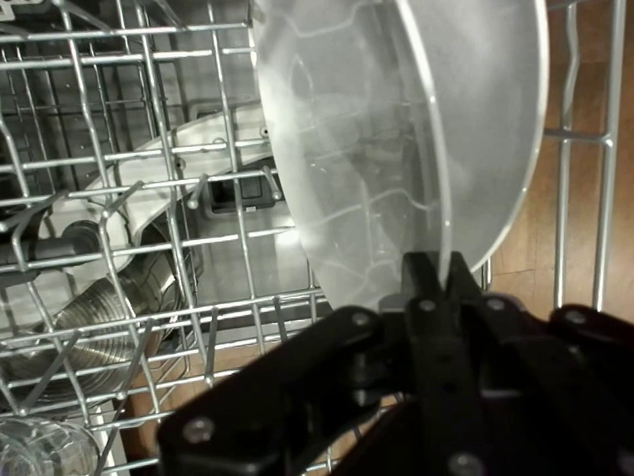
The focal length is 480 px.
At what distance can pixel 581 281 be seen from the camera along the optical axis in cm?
106.8

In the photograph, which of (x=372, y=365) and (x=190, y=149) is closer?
(x=372, y=365)

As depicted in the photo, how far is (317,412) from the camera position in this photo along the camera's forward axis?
0.11 meters

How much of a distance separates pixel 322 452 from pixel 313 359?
2.5cm

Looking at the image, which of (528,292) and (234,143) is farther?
(528,292)

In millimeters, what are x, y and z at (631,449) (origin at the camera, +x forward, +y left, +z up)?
(68, -46, -31)

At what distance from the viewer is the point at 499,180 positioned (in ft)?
0.55

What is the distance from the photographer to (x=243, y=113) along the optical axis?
34.7cm

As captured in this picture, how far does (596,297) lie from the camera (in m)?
0.23

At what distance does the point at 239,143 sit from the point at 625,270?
3.504 feet

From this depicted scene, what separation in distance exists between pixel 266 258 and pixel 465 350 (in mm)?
684

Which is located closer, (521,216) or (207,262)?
(207,262)

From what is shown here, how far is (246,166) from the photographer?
1.146 feet

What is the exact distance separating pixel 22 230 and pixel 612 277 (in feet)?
3.79

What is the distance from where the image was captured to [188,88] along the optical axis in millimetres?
699

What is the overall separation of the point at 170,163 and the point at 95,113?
0.44m

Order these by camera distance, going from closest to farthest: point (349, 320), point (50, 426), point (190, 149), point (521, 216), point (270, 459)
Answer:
1. point (270, 459)
2. point (349, 320)
3. point (50, 426)
4. point (190, 149)
5. point (521, 216)

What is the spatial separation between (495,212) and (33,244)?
27.8 cm

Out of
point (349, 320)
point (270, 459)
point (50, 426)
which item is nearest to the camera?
point (270, 459)

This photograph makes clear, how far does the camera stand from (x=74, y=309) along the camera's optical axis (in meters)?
0.36

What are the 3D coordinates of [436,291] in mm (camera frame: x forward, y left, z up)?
(137, -34, -16)

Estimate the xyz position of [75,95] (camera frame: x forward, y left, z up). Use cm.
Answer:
(69.4, 33.2, 19.7)

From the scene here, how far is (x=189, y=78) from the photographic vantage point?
0.69 m
